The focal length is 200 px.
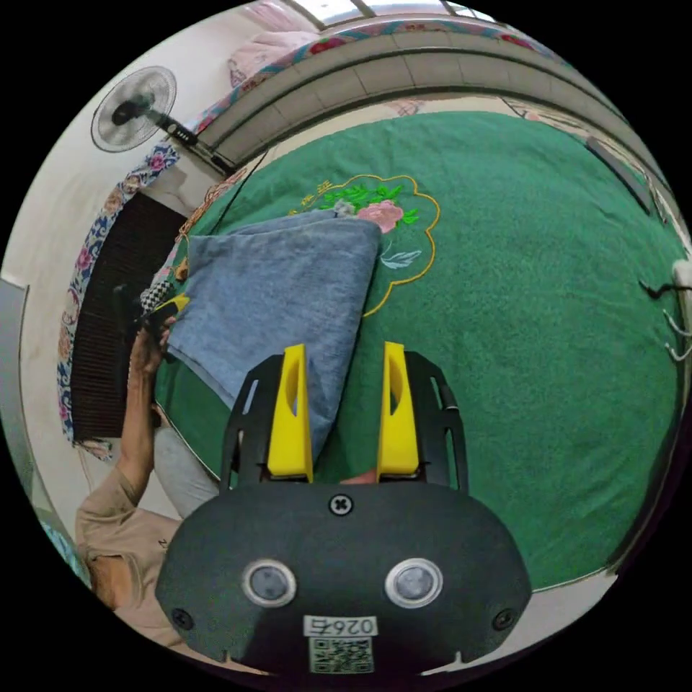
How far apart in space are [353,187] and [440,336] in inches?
11.10

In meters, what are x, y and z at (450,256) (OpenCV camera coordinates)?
(0.114, -0.101, 0.190)

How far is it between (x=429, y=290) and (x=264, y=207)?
17.81 inches

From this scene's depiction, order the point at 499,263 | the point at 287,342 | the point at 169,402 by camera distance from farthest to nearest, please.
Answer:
the point at 169,402 > the point at 287,342 > the point at 499,263

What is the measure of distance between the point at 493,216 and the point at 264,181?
0.552 meters

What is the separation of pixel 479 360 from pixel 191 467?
0.612 meters

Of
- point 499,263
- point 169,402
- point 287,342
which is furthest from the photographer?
point 169,402

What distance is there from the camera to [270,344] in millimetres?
253

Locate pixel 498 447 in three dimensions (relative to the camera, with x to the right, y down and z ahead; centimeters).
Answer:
(14.0, 9.0, 14.2)

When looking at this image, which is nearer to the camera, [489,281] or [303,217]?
[489,281]

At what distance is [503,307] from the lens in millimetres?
159

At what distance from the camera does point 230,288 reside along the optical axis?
0.306 metres

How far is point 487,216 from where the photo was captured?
0.173 m

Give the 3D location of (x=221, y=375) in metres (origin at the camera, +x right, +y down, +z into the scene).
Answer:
(-0.194, 0.041, 0.278)

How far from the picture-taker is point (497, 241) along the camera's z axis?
16.6cm

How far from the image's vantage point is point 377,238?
8.16 inches

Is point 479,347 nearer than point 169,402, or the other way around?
point 479,347

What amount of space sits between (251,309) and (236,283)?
0.229 feet

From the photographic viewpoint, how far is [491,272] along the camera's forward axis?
16.8 cm

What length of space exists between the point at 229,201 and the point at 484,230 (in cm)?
69.8

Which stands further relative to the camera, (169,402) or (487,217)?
(169,402)

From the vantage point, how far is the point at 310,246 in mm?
227

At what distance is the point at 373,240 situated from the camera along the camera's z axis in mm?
204
